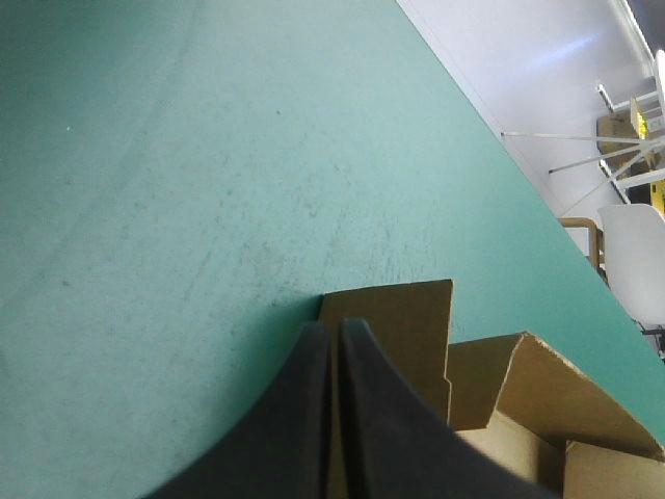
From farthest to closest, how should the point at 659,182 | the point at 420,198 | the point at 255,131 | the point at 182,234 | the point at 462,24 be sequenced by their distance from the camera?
the point at 659,182, the point at 462,24, the point at 420,198, the point at 255,131, the point at 182,234

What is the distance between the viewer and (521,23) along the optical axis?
3.073m

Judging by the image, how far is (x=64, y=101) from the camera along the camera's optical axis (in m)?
0.274

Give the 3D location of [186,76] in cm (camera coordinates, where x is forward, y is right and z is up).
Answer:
(33.7, -9.2, 9.6)

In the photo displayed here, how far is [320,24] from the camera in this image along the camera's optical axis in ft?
1.513

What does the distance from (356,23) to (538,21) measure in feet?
10.873

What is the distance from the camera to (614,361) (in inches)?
32.25

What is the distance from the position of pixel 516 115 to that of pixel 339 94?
245.6 cm

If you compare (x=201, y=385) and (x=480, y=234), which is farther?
(x=480, y=234)

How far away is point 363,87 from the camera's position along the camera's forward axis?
1.597 feet

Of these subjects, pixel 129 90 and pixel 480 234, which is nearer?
pixel 129 90

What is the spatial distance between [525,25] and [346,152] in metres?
3.140

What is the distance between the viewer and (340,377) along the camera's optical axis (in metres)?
0.103

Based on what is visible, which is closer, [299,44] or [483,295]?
[299,44]

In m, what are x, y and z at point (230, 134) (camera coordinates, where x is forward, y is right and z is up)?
(0.351, -0.067, 0.061)

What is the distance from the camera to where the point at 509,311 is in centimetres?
58.8

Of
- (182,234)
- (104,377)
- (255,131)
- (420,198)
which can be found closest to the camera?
(104,377)

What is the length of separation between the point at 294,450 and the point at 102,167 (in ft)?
0.818

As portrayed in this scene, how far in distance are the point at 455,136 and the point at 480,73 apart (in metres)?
2.063

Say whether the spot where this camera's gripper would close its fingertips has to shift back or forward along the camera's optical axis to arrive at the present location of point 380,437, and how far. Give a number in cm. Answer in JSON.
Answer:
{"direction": "back", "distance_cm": 4.8}

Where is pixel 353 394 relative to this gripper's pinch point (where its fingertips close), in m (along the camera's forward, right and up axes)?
(-0.035, 0.003, 0.003)

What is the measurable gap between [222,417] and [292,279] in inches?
4.04

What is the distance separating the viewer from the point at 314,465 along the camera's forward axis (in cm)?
6.5

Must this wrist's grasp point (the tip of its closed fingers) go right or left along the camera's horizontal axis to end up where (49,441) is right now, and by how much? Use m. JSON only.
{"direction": "left", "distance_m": 0.125}

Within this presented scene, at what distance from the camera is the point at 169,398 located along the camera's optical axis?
274 mm

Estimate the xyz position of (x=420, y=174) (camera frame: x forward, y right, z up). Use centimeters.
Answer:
(52.3, 9.4, 5.1)

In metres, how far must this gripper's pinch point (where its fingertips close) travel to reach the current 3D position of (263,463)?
0.055
